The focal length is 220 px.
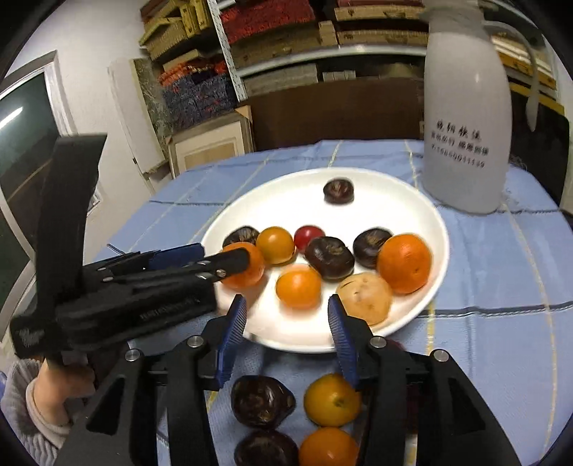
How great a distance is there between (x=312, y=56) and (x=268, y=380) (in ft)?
3.768

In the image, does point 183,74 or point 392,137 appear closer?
point 392,137

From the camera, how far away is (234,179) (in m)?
0.454

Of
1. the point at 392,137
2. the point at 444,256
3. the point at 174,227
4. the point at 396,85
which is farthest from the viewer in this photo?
the point at 392,137

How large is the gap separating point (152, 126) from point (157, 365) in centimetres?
158.7

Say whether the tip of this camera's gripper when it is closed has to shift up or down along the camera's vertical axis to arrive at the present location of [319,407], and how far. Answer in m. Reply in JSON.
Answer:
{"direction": "down", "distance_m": 0.057}

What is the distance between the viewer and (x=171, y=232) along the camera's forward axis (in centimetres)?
35.3

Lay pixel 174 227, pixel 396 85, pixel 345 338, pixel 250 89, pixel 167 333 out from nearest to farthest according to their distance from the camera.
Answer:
pixel 345 338 < pixel 167 333 < pixel 174 227 < pixel 396 85 < pixel 250 89

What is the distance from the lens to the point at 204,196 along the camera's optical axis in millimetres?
431

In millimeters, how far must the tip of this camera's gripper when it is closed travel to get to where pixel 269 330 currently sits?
50

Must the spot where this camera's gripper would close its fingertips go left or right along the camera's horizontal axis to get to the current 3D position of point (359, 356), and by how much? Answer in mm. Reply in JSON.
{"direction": "right", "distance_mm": 25}

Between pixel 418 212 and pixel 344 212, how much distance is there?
93mm

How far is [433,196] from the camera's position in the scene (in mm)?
261

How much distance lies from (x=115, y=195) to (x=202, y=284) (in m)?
1.365

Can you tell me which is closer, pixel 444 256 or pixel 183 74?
pixel 444 256

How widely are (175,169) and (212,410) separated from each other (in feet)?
4.842

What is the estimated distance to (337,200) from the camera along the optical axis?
0.903 feet

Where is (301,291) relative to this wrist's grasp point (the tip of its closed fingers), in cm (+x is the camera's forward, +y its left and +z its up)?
(3.6, -0.9, 0.1)

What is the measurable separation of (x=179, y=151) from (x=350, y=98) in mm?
1056

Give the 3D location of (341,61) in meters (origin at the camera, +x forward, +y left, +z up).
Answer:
(0.771, -0.257, 0.880)

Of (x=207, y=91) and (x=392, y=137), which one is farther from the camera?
(x=207, y=91)

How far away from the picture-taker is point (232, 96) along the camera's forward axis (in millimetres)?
1033

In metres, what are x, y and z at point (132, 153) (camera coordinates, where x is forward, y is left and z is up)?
(1.038, 0.970, 0.565)

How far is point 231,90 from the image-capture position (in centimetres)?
100.9

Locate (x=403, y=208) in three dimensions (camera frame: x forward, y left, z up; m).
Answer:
(0.232, -0.136, 0.042)

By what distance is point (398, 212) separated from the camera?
0.236 metres

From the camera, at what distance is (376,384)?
0.057m
